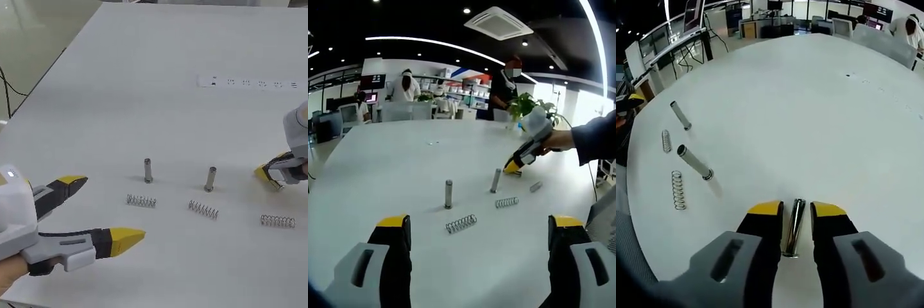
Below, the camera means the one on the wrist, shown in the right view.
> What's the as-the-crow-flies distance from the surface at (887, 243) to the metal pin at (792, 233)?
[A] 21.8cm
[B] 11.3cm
[B]
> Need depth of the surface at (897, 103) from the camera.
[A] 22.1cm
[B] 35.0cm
[A]
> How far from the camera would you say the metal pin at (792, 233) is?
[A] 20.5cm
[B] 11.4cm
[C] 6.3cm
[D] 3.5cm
[B]
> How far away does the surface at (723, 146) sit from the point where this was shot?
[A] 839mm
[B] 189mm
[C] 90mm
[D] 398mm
[B]
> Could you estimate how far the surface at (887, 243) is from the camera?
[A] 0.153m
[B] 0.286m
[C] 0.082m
[C]
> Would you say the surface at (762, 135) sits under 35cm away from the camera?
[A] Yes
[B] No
[A]
